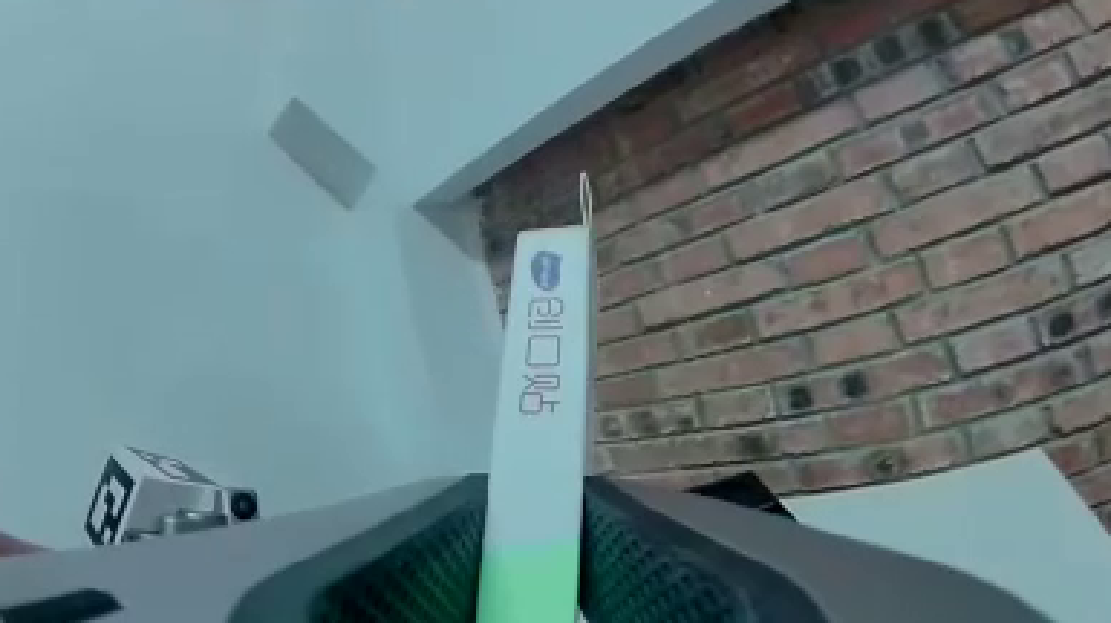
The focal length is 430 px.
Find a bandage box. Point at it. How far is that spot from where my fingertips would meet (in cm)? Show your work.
Where the fingertips would meet: at (516, 474), depth ≈ 10.7 cm
Bandage box: at (541, 387), depth ≈ 11.0 cm
Forward = object depth - fingertip depth = 11.0 - 10.7 = 0.3 cm
Right of the fingertips ≈ 0.6 cm
Down from the fingertips ≈ -2.3 cm
Total distance = √(forward² + right² + down²) = √(0.3² + 0.6² + (-2.3)²) = 2.4 cm
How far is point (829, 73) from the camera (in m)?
0.524
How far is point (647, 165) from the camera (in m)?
0.707
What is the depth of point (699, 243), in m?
0.657
